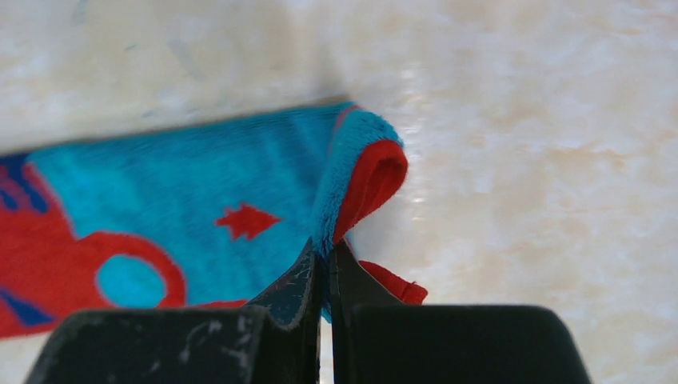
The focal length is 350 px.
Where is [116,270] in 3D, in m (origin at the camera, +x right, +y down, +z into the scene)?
(-0.147, 0.050, 0.225)

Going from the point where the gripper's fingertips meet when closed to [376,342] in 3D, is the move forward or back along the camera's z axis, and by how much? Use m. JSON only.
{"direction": "back", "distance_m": 0.114}

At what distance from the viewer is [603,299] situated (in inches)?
10.08

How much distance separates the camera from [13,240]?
21.6 cm

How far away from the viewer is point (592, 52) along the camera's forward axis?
7.55 inches

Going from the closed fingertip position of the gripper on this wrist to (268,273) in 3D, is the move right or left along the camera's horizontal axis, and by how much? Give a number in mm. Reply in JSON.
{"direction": "left", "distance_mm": 43}

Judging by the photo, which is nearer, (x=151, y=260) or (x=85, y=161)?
(x=85, y=161)

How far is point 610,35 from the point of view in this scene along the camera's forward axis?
0.189 meters

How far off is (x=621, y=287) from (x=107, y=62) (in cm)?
36.9

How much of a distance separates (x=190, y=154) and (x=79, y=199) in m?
0.075

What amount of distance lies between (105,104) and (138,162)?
0.036 m

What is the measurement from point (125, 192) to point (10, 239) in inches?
3.31

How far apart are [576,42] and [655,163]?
9.9 centimetres

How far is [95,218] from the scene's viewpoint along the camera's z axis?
0.212 m

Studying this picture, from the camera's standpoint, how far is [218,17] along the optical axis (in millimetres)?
180

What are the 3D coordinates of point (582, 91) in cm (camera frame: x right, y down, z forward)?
(14.2, -6.0, 20.0)

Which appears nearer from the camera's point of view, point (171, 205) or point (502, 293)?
point (171, 205)

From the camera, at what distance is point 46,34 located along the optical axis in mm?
180

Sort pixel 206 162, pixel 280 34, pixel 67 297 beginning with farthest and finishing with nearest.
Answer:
pixel 67 297 → pixel 206 162 → pixel 280 34

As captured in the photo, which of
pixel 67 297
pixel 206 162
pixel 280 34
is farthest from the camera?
pixel 67 297

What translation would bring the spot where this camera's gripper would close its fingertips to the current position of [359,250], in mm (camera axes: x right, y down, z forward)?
(17, 18, 85)

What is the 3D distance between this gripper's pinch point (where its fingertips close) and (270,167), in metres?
0.078

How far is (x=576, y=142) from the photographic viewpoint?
0.211m

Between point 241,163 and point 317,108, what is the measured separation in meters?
0.056

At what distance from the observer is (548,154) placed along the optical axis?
213 millimetres

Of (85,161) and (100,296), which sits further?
(100,296)

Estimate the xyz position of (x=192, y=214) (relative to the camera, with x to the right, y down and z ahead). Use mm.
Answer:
(-92, 12, 215)
